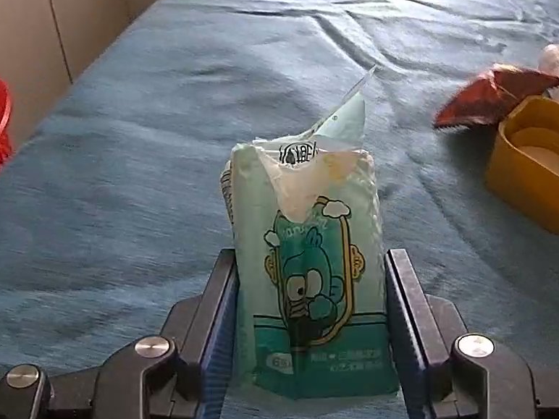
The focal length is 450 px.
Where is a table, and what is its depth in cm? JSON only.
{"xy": [144, 71], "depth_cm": 28.1}
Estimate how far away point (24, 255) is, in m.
0.163
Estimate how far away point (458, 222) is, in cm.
19.5
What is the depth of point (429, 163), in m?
0.226
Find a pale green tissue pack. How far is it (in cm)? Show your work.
Position in the image: (310, 244)
Edge pixels: (235, 253), (382, 240)
Size in the image = sqrt((382 - 235)**2 + (253 - 240)**2) = 148 px
Physical size ~ 3.8 cm
Distance = focal length * physical size / size in the image = 450 * 3.8 / 148 = 11.6 cm
